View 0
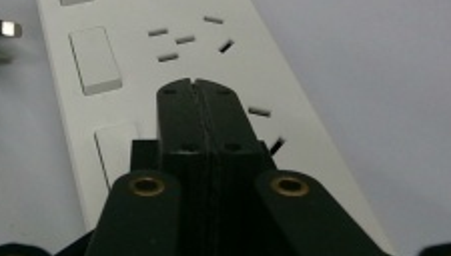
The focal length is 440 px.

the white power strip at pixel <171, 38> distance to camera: 163 mm
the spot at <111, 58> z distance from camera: 152 mm
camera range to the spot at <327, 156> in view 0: 151 mm
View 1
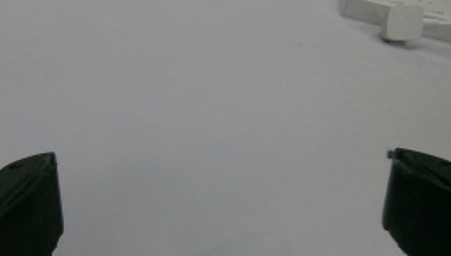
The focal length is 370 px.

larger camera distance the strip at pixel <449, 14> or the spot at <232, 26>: The strip at pixel <449, 14>
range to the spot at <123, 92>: 266 mm
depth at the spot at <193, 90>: 284 mm
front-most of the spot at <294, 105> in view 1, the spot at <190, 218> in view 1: The spot at <190, 218> in view 1
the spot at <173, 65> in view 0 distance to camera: 157 mm
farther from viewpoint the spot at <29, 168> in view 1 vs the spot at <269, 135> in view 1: The spot at <269, 135> in view 1
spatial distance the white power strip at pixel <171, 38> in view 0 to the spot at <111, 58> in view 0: 25 mm
